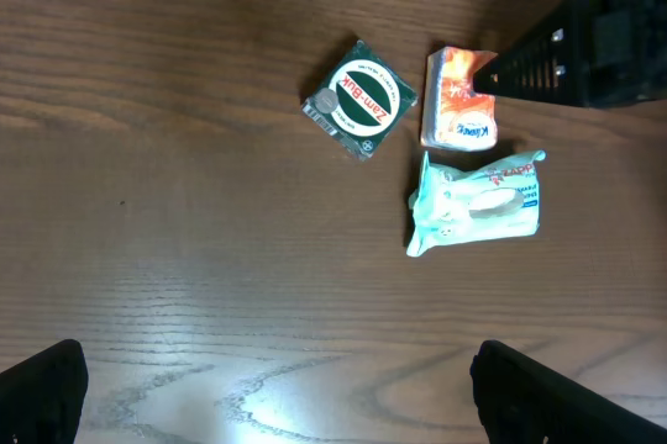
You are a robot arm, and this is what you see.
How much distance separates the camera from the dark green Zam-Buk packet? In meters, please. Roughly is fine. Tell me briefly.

The camera sees the dark green Zam-Buk packet at a depth of 0.30 m.

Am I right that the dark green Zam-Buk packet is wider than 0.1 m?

No.

